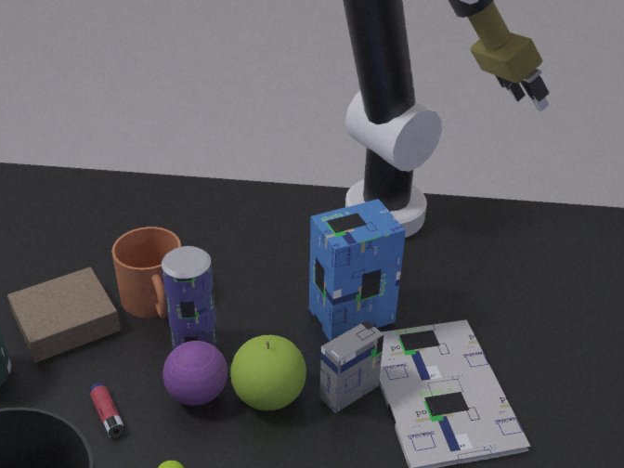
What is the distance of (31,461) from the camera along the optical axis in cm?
79.1

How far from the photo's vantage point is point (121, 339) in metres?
0.95

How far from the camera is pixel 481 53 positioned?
3.913 ft

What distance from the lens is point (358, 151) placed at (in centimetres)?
279.7

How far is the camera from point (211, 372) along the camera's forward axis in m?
0.83

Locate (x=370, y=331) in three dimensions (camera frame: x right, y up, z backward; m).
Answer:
(0.063, -0.105, -0.847)

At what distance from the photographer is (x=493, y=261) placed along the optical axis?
107.3 cm

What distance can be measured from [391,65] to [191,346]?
40.4 cm

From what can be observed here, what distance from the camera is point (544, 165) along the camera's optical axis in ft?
9.03

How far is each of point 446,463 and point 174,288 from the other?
34.2 centimetres

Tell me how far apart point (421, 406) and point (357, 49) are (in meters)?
0.42

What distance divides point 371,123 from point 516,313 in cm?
30.6

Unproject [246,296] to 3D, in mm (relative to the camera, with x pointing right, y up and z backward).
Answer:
(-84, -80, -1010)

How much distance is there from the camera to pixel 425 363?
91.2 centimetres

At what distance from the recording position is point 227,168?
2697 mm

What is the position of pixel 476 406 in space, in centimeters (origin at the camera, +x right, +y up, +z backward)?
(18.2, -19.0, -86.3)
